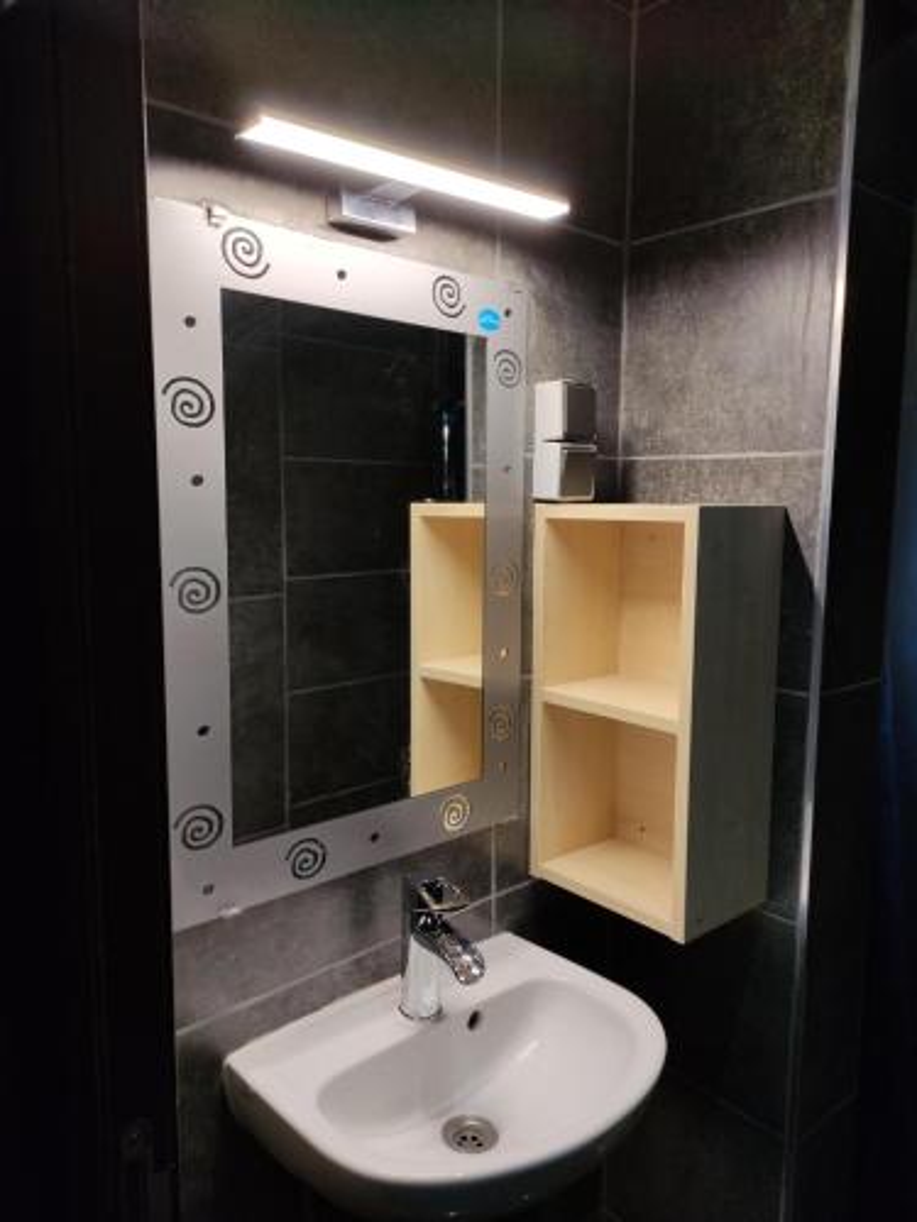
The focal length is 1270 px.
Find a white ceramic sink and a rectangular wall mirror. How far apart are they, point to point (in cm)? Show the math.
White ceramic sink: at (443, 1071), depth ≈ 140.4 cm
Rectangular wall mirror: at (333, 553), depth ≈ 133.3 cm
Difference across the image ≈ 58.2 cm
Depth difference = 140.4 - 133.3 = 7.1 cm
Straight-line distance = √(difference across the image² + depth difference²) = √(58.2² + 7.1²) = 58.6 cm
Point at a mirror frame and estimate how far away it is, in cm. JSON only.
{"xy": [204, 543], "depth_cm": 123.0}
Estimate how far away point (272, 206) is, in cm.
125.8
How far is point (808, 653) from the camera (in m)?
1.448
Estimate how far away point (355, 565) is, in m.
1.354
